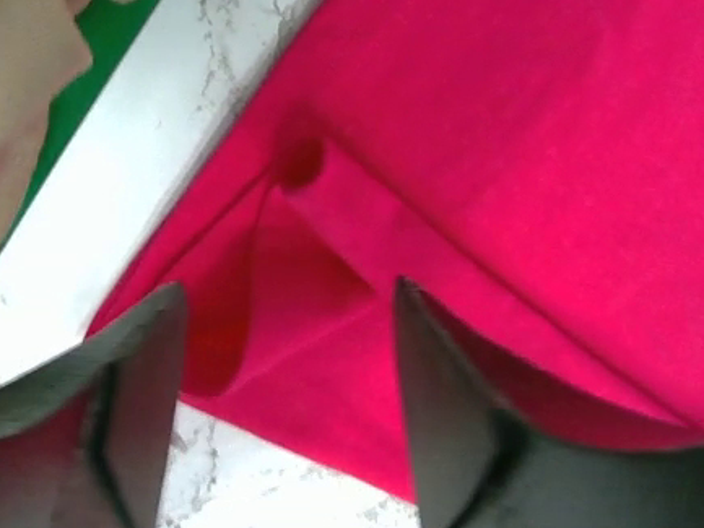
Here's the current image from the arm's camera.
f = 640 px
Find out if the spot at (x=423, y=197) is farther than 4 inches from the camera yep
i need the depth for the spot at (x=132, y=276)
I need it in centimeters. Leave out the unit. 20.7
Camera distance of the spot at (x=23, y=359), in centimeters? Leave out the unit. 21.4
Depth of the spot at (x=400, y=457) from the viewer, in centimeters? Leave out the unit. 29.4
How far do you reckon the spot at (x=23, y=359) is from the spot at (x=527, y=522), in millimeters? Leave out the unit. 196
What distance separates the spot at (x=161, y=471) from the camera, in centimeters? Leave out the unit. 12.4
